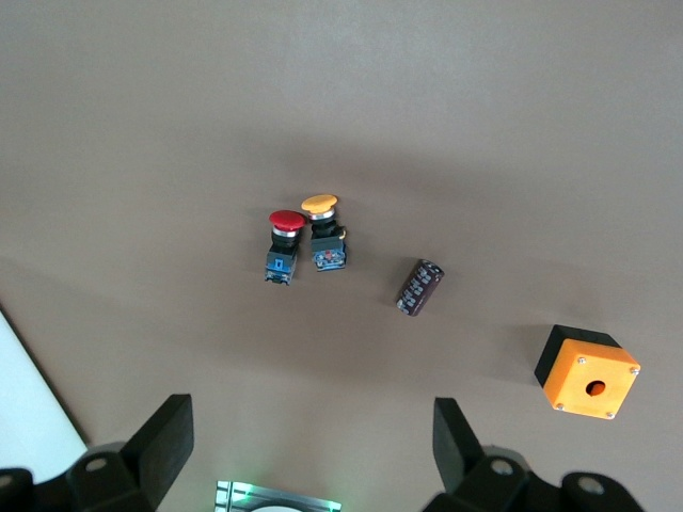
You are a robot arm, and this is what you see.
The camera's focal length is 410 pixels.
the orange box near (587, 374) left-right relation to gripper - right
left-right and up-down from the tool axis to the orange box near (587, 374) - 281 millimetres right, 102 millimetres down
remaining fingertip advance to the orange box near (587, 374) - 274 millimetres
